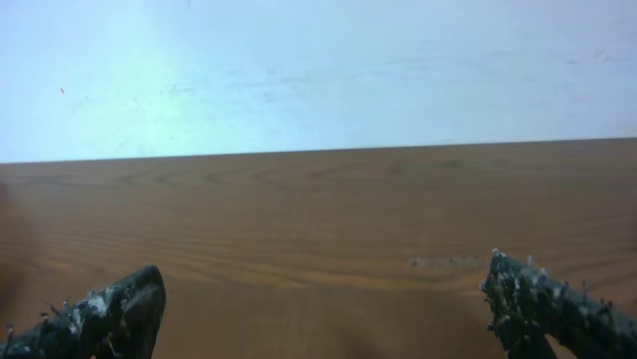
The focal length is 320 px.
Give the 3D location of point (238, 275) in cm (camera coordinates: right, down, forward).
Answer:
(-8.7, 11.0, 36.4)

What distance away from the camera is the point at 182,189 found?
561mm

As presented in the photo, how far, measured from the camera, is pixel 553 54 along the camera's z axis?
0.495m

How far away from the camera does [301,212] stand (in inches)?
18.04

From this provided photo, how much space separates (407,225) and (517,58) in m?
0.337

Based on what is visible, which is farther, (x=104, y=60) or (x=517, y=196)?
(x=104, y=60)

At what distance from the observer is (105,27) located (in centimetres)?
58.8

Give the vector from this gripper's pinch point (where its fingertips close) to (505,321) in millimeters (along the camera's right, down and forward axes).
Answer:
(50, 3, -10)

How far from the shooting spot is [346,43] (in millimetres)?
525

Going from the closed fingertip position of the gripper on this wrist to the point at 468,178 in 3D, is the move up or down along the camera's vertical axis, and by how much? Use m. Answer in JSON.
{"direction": "up", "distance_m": 0.035}

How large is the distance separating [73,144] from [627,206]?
1000 millimetres

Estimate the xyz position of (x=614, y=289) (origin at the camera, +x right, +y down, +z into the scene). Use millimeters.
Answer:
(269, 100, 288)

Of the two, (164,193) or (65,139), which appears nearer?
(164,193)

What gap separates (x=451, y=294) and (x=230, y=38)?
1.677 feet

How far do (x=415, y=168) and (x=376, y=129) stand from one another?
0.348 feet

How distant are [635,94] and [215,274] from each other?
67.3 centimetres

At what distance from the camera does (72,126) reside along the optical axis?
2.331ft

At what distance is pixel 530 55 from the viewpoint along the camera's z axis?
50.1 cm

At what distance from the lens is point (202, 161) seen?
2.162ft

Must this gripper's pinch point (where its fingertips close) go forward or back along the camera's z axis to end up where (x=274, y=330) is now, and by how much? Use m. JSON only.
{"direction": "forward", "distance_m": 0.201}

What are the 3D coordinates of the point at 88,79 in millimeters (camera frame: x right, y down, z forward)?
(-460, -200, 647)

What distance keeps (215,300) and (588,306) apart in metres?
0.330

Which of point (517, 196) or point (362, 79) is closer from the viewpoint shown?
point (517, 196)

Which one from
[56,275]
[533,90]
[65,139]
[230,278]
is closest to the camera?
[230,278]

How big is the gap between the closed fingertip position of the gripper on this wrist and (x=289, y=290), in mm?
256

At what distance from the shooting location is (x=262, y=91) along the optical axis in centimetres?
58.7

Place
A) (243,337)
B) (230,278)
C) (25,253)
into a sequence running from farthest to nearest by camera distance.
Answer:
(25,253), (230,278), (243,337)
